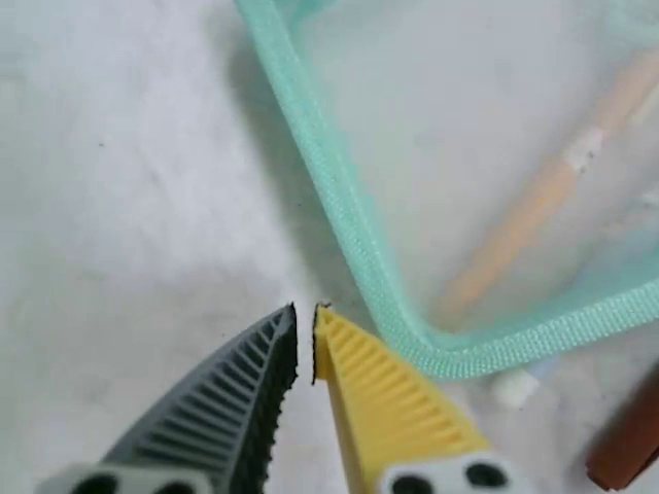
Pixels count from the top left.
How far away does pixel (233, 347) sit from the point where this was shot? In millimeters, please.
I'd estimate 111 millimeters.
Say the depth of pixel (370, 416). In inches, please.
Close to 3.7 inches.
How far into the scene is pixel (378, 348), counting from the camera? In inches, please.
4.6 inches.
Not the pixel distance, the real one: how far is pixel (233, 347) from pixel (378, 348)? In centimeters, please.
They're about 3.6 centimeters apart.
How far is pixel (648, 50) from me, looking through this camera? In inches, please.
6.2 inches, roughly.
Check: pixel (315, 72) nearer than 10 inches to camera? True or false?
True.
